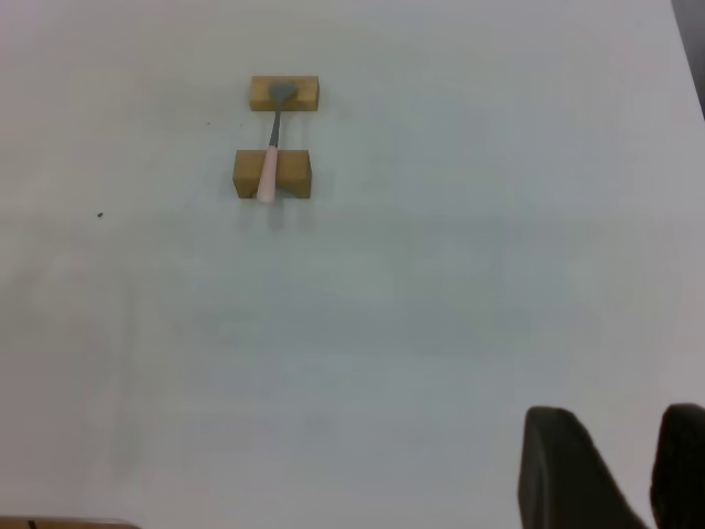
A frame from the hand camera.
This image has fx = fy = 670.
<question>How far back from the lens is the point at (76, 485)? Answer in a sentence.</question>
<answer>The point at (76, 485) appears at a camera distance of 0.461 m.</answer>
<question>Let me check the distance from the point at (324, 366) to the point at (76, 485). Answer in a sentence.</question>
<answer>The vector from the point at (324, 366) to the point at (76, 485) has a length of 0.187 m.</answer>
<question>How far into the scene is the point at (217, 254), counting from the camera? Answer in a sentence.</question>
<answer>The depth of the point at (217, 254) is 0.545 m.</answer>
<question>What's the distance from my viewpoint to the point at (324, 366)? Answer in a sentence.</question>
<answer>The point at (324, 366) is at a depth of 0.496 m.</answer>
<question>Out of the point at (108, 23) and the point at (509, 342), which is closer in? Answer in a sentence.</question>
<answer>Of the point at (108, 23) and the point at (509, 342), nearest the camera position is the point at (509, 342).</answer>
